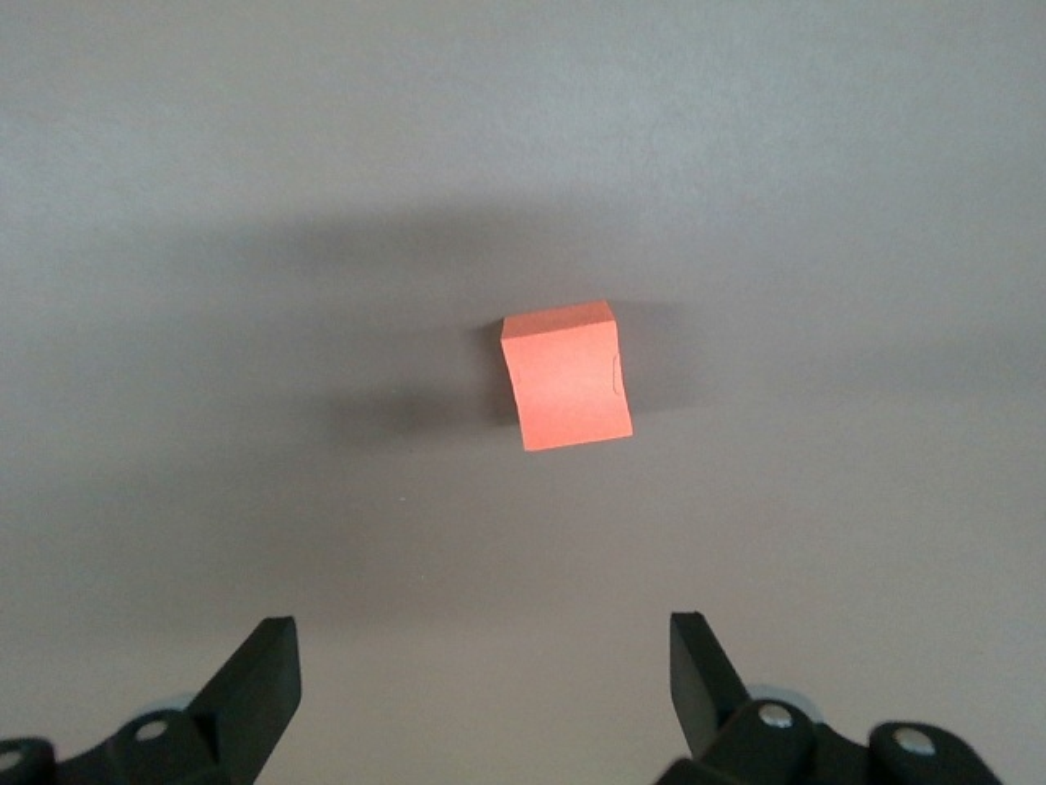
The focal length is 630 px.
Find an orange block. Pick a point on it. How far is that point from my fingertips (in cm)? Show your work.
Where the fingertips would meet: pixel (485, 625), depth ≈ 16.4 cm
Orange block: pixel (561, 350), depth ≈ 32.3 cm
Forward = object depth − fingertip depth = 32.3 − 16.4 = 15.9 cm
Right of the fingertips ≈ 2.8 cm
Down from the fingertips ≈ -8.2 cm
Total distance = √(forward² + right² + down²) = √(15.9² + 2.8² + (-8.2)²) = 18.1 cm
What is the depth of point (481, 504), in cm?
41.3
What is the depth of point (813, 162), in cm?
34.0
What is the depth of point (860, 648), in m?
0.44
